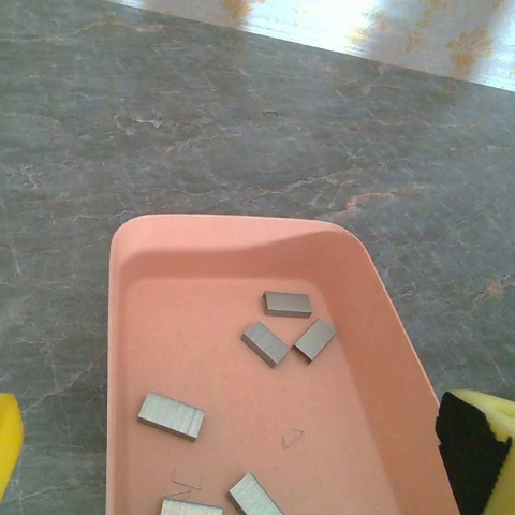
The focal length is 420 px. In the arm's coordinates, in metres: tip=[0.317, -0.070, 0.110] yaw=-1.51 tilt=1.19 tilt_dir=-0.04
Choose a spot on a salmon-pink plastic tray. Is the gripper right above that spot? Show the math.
Salmon-pink plastic tray: pixel (112, 322)
Where the gripper would land: (169, 508)
Error right in the image ≈ -0.033 m
Error up in the image ≈ 0.060 m
Image right, in the arm's axes = (cos(yaw), sin(yaw)) = (cos(-1.51), sin(-1.51)) = (0.061, -0.998)
Image up, in the arm's axes = (-sin(yaw), cos(yaw)) = (0.998, 0.061)
Move = error right × image right + error up × image up = -0.033 × (0.061, -0.998) + 0.060 × (0.998, 0.061) = (0.058, 0.037) m
Goal = tip + move = (0.317, -0.070) + (0.058, 0.037) = (0.375, -0.033) m
Length of the move = √(0.058² + 0.037²) = 0.069 m
Lined up (within 0.02 m)? 0.069 ≥ 0.02, so no
